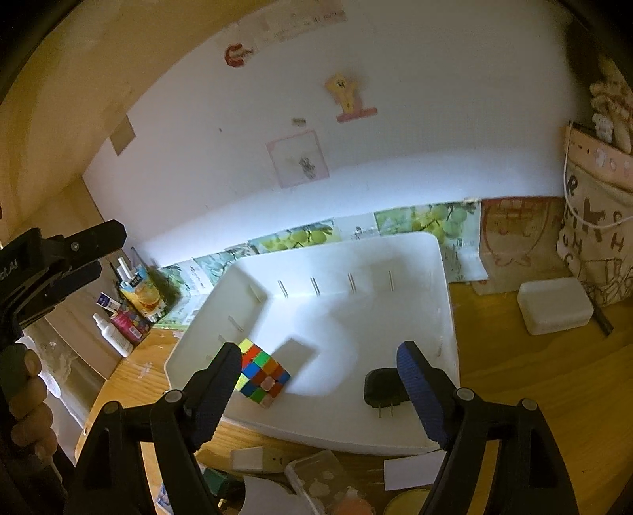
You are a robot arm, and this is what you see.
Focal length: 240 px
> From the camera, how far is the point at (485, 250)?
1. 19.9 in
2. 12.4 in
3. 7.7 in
2.
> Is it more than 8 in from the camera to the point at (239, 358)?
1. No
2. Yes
1.
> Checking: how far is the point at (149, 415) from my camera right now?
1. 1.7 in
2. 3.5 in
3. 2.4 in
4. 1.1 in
3.
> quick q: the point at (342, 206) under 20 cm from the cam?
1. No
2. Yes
1.
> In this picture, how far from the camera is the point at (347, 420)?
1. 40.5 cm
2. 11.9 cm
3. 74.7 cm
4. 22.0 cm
4.
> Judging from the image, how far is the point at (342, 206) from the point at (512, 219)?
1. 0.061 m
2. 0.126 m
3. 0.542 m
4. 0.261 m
4.
